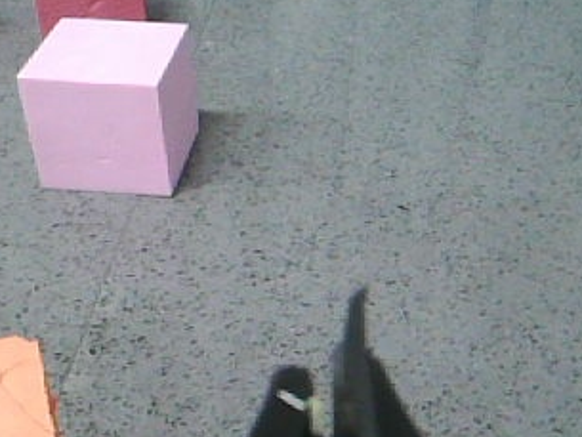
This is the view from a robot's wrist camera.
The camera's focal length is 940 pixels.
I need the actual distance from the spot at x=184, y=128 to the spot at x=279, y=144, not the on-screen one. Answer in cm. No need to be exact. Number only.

5

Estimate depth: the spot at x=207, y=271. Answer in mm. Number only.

395

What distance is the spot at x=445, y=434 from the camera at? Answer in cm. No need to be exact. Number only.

33

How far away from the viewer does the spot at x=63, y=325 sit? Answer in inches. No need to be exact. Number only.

15

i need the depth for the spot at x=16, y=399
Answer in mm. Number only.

264

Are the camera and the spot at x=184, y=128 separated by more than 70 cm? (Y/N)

N

